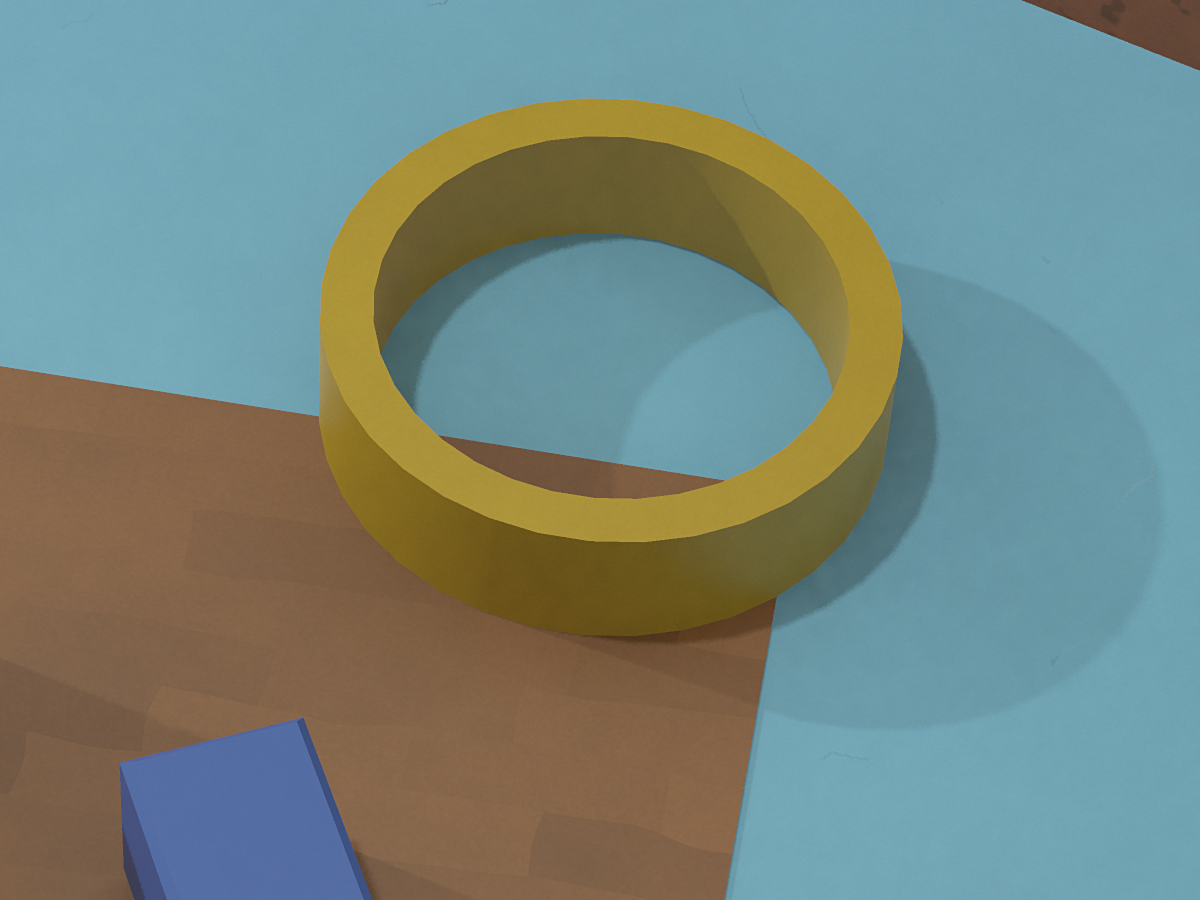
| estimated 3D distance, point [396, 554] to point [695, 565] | 50 millimetres |
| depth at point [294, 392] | 800 millimetres |
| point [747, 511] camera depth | 758 millimetres |
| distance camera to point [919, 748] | 762 millimetres |
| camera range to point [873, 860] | 748 millimetres |
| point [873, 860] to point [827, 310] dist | 100 millimetres |
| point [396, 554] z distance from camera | 777 millimetres |
